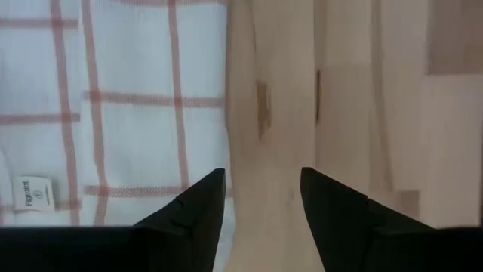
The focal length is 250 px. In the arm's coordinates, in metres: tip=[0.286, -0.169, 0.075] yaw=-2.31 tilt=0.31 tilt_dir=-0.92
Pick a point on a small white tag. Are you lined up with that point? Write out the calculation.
Small white tag: pixel (35, 192)
Spot straight below the gripper: (251, 159)
Gap right in the picture ≈ -0.163 m
Gap up in the picture ≈ -0.023 m
Picture right, in the arm's axes = (cos(yaw), sin(yaw)) = (cos(-2.31), sin(-2.31)) = (-0.674, -0.739)
Picture up, in the arm's axes = (-sin(yaw), cos(yaw)) = (0.739, -0.674)
Move = gap right × picture right + gap up × picture up = -0.163 × (-0.674, -0.739) + (-0.023) × (0.739, -0.674) = (0.093, 0.136) m
Target = tip + move = (0.286, -0.169) + (0.093, 0.136) = (0.379, -0.033) m
Length of the move = √(0.093² + 0.136²) = 0.165 m
Lined up (within 0.02 m)? 0.165 ≥ 0.02, so no
